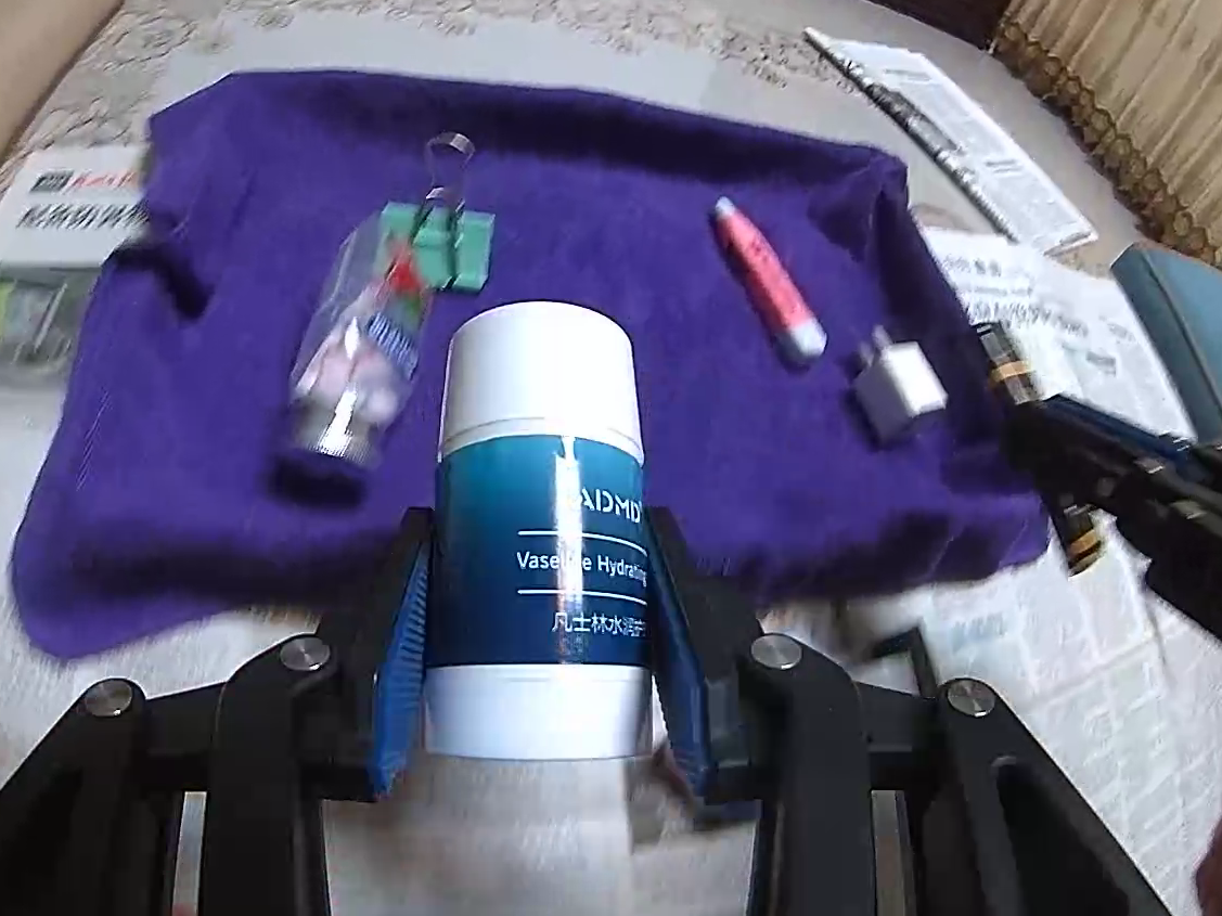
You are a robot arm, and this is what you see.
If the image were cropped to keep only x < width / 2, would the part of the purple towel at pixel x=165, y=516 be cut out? no
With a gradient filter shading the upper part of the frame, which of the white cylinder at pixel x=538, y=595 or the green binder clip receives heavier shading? the green binder clip
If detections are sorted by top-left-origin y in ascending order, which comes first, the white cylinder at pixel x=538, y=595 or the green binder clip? the green binder clip
